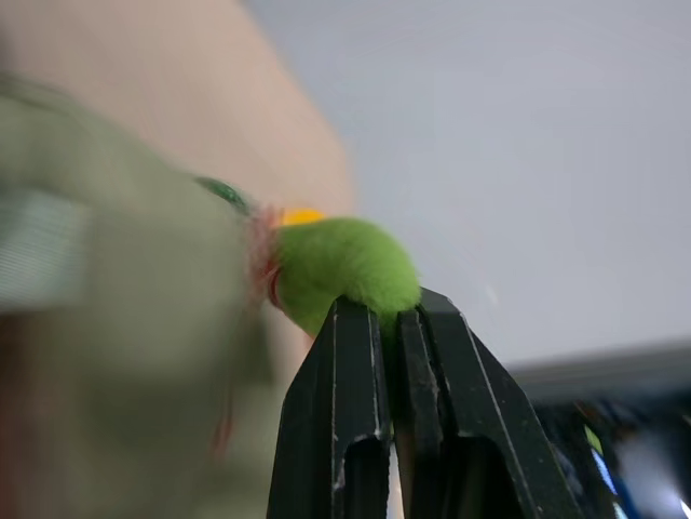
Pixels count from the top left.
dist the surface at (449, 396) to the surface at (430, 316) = 0.5 inches
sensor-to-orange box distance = not in the image
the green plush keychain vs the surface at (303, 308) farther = the surface at (303, 308)
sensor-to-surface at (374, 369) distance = 2.4 inches
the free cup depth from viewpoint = not visible
